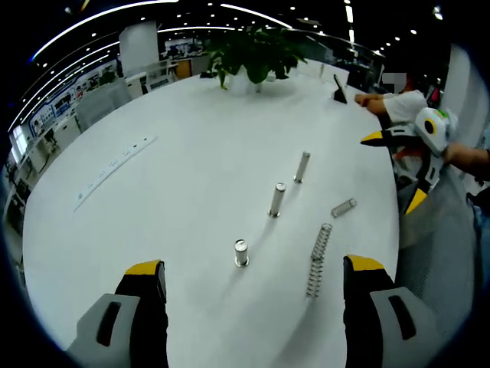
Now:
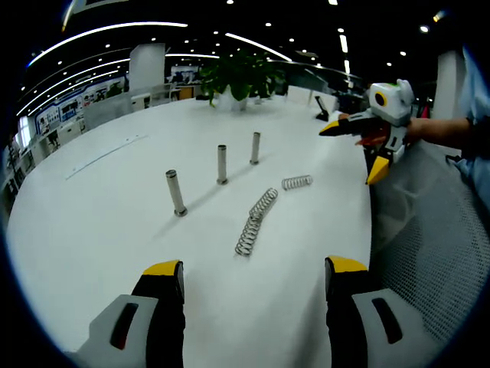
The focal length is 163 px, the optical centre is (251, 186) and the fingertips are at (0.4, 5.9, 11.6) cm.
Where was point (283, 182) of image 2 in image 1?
[333, 211]
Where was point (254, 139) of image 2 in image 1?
[302, 159]
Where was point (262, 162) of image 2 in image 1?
[304, 177]
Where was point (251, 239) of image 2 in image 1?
[317, 280]
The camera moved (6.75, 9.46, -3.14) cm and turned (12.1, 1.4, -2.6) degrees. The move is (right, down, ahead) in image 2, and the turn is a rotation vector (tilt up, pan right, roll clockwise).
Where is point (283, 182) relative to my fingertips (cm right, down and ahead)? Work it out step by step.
Same point in image 1: (333, 211)
Lens distortion: small
Without the rotation = (333, 211) rotated by (-12.1, -1.4, 2.6) degrees = (331, 251)
Parallax in y = 251 − 182 = 69 px
Pixels from centre = 251 − 186 = 65 px
Depth = (focal length × move down − pixels from centre × move ahead) ÷ parallax = (163 × 9.46 − 65 × (-3.14)) ÷ 69 = (1541.98 − (-204.1)) ÷ 69 = 1746.08 ÷ 69 = 25.3 cm
Right of the camera = (x − centre x) × depth ÷ focal length = (283 − 251) × 25.3 ÷ 163 = 5.0 cm
Down from the camera = (y − centre y) × depth ÷ focal length = (182 − 186) × 25.3 ÷ 163 = -0.6 cm
Offset = (right, down, depth) − fingertips = (5.0, -0.6, 25.3) − (0.4, 5.9, 11.6) = (4.6, -6.5, 13.7) cm
Between the fingers? no
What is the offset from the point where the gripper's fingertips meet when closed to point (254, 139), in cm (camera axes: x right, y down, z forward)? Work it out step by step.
Same point in image 1: (302, 159)
Lens distortion: small
Without the rotation = (302, 159) rotated by (-12.1, -1.4, 2.6) degrees = (297, 196)
Parallax in y = 196 − 139 = 57 px
Pixels from centre = 196 − 186 = 10 px
Depth = (focal length × move down − pixels from centre × move ahead) ÷ parallax = (163 × 9.46 − 10 × (-3.14)) ÷ 57 = (1541.98 − (-31.4)) ÷ 57 = 1573.38 ÷ 57 = 27.6 cm
Right of the camera ≈ 0.5 cm
Down from the camera ≈ -8.2 cm
Offset = (right, down, depth) − fingertips = (0.5, -8.2, 27.6) − (0.4, 5.9, 11.6) = (0.1, -14.1, 16.0) cm
Between the fingers? no
